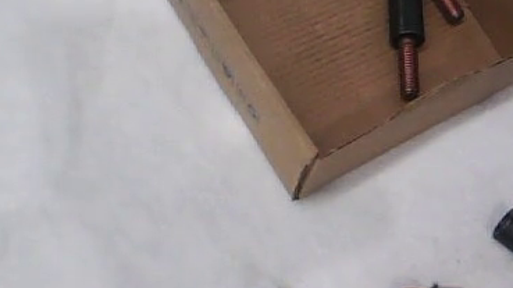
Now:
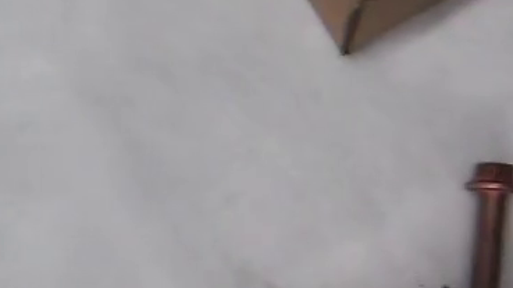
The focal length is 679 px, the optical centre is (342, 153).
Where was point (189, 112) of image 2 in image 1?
[165, 244]
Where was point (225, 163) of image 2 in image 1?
[193, 287]
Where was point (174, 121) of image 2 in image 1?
[152, 252]
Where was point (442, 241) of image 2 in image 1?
out of view
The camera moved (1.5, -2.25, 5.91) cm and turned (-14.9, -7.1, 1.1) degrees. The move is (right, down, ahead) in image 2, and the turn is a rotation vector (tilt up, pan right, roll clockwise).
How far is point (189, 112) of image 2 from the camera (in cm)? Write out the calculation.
In image 1: (165, 244)
Lens distortion: small
Corrected for the turn = (165, 244) rotated by (14.9, 7.1, -1.1) degrees = (253, 69)
Parallax in x = 253 - 189 = 64 px
Pixels from centre = 253 - 342 = -89 px
Depth = (focal length * move right - pixels from centre * move ahead) / parallax = (679 * 1.5 - (-89) * 5.91) / 64 = (1018.5 - (-525.99)) / 64 = 1544.49 / 64 = 24.1 cm
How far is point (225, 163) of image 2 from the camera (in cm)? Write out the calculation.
In image 1: (193, 287)
Lens distortion: small
Corrected for the turn = (193, 287) rotated by (14.9, 7.1, -1.1) degrees = (282, 110)
Parallax in x = 282 - 225 = 57 px
Pixels from centre = 282 - 342 = -60 px
Depth = (focal length * move right - pixels from centre * move ahead) / parallax = (679 * 1.5 - (-60) * 5.91) / 57 = (1018.5 - (-354.6)) / 57 = 1373.1 / 57 = 24.1 cm
